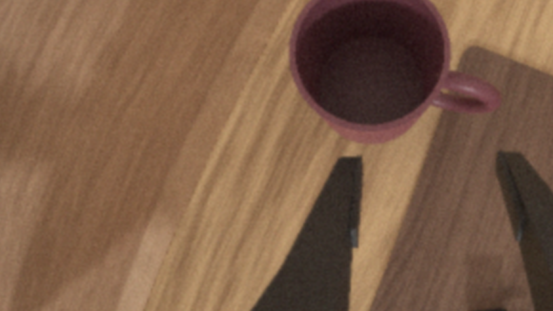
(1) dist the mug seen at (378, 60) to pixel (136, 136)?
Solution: approximately 57.3 centimeters
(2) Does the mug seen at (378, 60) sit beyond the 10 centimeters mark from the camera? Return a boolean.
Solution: true
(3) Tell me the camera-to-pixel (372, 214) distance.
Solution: approximately 29.4 centimeters
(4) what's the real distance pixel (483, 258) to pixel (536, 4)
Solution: approximately 18.6 centimeters
